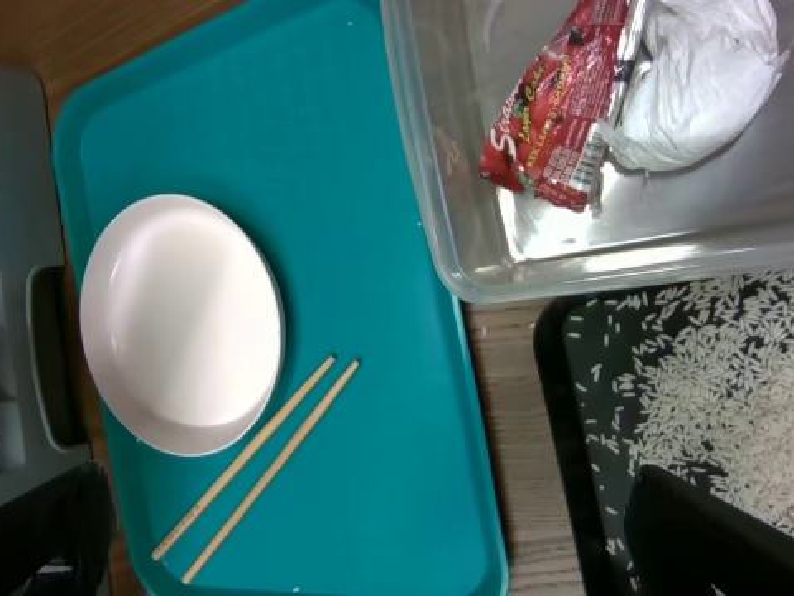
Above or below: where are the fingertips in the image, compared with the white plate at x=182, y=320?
below
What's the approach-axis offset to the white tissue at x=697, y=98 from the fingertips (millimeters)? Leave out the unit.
169
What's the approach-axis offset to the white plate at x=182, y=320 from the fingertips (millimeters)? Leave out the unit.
287
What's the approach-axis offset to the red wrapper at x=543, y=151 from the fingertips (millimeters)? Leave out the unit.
206
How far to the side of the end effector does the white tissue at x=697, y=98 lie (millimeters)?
right by 139
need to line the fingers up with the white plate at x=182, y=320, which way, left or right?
left
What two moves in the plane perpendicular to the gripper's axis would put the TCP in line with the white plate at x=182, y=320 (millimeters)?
left by 141, then down by 113
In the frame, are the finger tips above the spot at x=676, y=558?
yes
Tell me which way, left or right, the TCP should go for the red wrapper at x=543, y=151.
right
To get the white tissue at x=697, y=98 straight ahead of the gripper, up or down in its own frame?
up
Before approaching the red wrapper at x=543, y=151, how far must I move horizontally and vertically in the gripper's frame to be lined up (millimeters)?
right by 88, then up by 25
